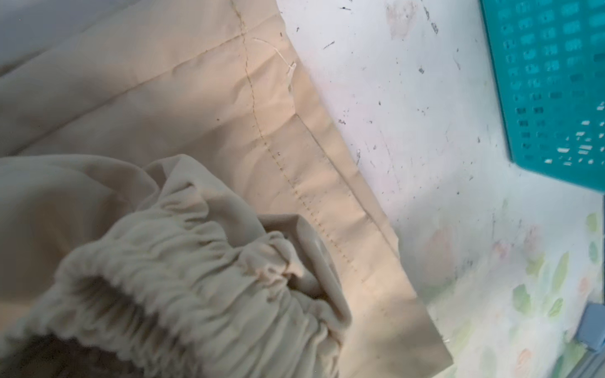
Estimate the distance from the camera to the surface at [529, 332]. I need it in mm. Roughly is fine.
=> 361 millimetres.
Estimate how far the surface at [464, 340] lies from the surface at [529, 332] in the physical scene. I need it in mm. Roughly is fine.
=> 134 millimetres.
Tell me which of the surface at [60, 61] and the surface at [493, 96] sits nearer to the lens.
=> The surface at [60, 61].
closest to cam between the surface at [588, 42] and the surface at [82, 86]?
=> The surface at [82, 86].
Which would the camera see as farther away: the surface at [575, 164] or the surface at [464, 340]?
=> The surface at [464, 340].
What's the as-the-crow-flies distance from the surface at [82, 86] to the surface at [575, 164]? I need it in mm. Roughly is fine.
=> 337 millimetres.
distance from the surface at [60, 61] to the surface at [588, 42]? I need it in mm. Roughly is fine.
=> 301 millimetres.
